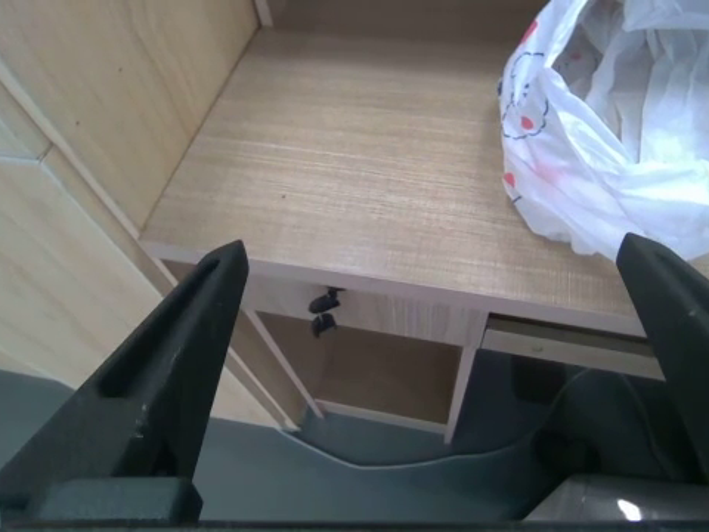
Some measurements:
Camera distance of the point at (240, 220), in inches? 17.5 in
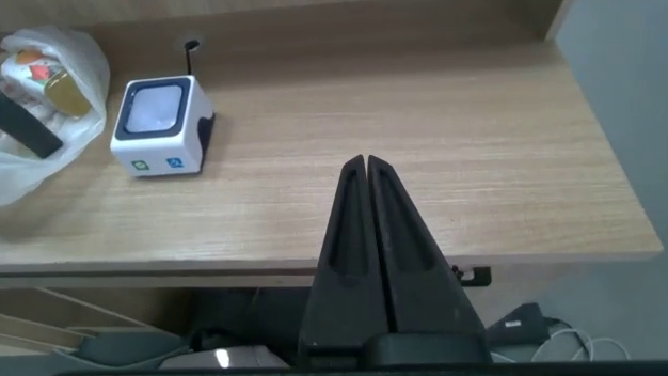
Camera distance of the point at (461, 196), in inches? 15.6 in
